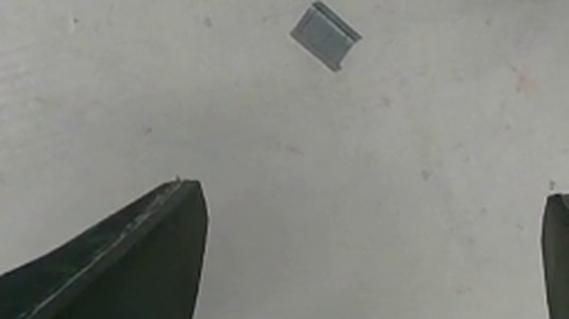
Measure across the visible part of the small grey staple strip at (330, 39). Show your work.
True size ≈ 1.7 cm
Edges: (303, 16), (346, 52)
Apparent size = √((346 - 303)² + (52 - 16)²) = 56 px
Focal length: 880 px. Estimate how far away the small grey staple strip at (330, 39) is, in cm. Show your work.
Depth = focal length · true size / apparent size = 880 · 1.7 / 56 = 26.7 cm
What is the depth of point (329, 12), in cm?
27.2
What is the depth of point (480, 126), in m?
0.296
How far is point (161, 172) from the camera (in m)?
0.242
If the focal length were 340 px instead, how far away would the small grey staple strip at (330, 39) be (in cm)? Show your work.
Depth = focal length · true size / apparent size = 340 · 1.7 / 56 = 10.3 cm
